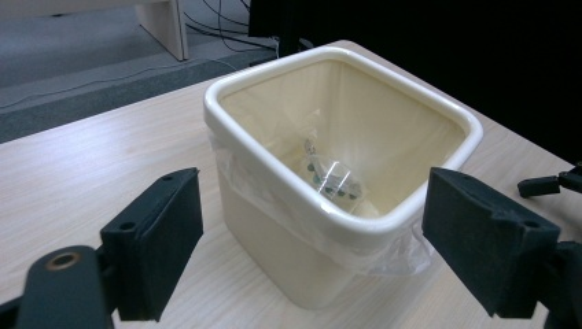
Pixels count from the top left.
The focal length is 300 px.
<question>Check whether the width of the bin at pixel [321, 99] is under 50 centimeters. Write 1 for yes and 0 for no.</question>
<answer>1</answer>
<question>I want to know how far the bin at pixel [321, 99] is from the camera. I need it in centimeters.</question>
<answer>31.0 centimeters</answer>
